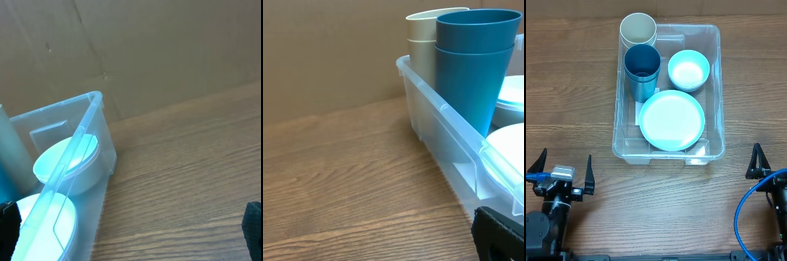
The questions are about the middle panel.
[request] From the camera's point of view, is the teal cup seen at (475,58) more than 400 millimeters away?
[reply] No
[request] Which object, the container seen at (445,127) or the brown cardboard wall seen at (272,50), has more distance to the camera?
[reply] The brown cardboard wall, I'd say.
[request] Does the point at (470,88) lie beyond 140 millimeters of the camera?
[reply] Yes
[request] i need the depth for the point at (517,25)
(in mm)
[reply] It's about 262 millimeters away.
[request] distance from camera to the point at (314,167) in mm?
[reply] 400 millimeters from the camera.
[request] Estimate how far the point at (399,147) lies from the container seen at (445,127) in the physical scene. (in mm)
[reply] Best guess: 180 millimeters.
[request] If I'm looking through this camera, how far away is the point at (475,20) in mm?
[reply] About 325 millimeters.
[request] what depth is the point at (420,167) at
(in mm)
[reply] It's about 378 millimeters away.
